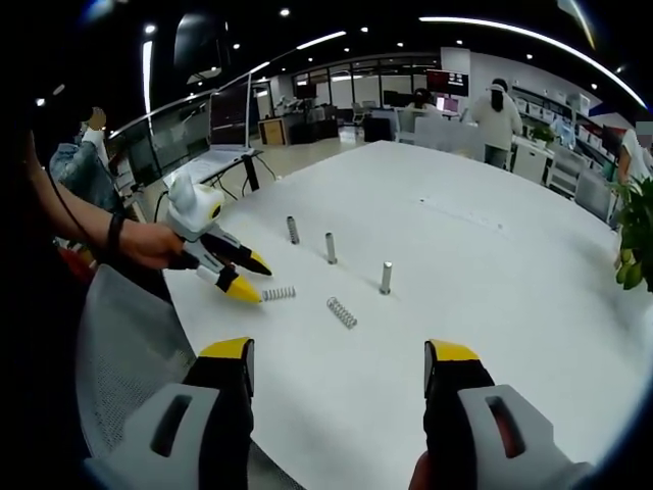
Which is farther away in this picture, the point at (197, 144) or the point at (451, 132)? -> The point at (197, 144)
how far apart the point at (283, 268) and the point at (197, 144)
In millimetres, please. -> Approx. 6240 mm
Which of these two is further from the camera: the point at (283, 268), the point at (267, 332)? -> The point at (283, 268)
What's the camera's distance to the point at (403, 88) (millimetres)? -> Approx. 4424 mm
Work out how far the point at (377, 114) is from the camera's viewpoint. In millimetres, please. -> Approx. 4158 mm
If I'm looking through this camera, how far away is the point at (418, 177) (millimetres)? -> Approx. 645 mm
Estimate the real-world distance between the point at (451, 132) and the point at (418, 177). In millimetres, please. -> Approx. 717 mm
